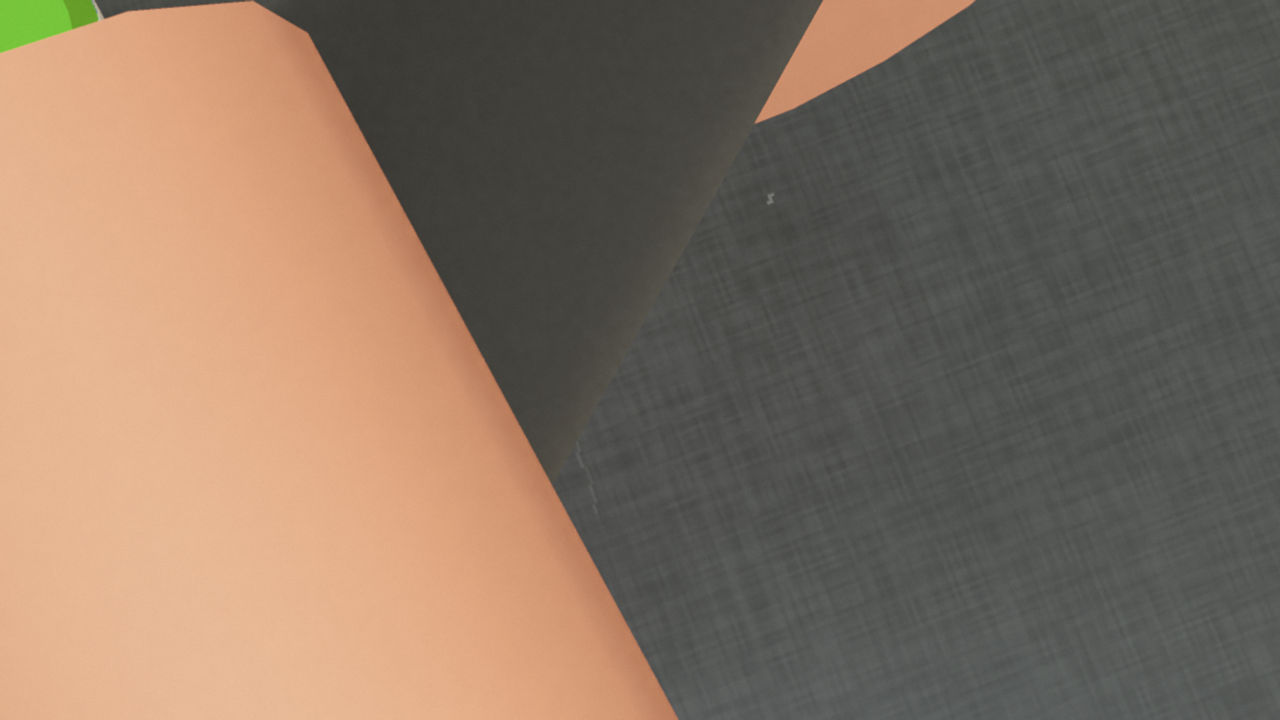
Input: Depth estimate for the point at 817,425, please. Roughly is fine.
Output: 24 inches
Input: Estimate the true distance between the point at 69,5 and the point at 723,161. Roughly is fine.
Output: 8 inches
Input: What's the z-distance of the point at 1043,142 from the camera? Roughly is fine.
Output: 25 inches
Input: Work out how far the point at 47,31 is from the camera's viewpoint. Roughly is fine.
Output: 20 inches
